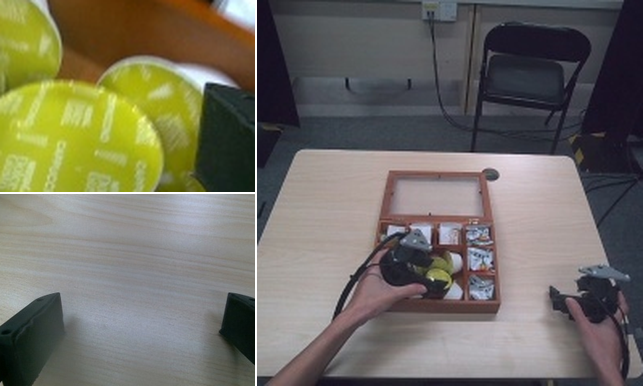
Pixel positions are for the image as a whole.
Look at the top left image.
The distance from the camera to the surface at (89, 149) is 11.4 centimetres.
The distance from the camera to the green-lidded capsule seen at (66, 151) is 11.3 centimetres.
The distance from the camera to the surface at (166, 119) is 13.2 centimetres.
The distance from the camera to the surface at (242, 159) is 8.6 centimetres.
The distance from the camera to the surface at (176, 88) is 12.8 centimetres.
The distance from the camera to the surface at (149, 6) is 13.9 centimetres.
